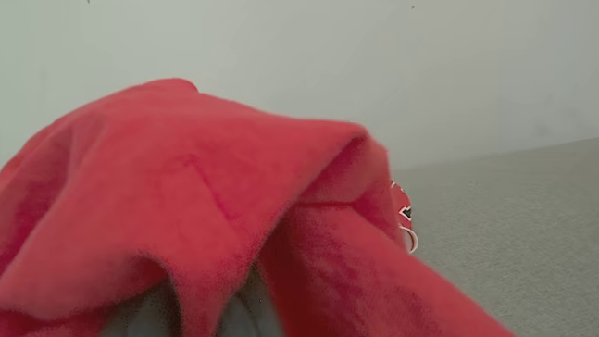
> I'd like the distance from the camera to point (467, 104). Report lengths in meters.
0.949
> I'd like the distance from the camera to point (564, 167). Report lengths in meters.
0.608
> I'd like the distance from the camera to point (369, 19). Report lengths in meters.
0.814
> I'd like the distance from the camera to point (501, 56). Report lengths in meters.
0.940
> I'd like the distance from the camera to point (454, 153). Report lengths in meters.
0.963
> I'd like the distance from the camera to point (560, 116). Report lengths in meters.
1.048
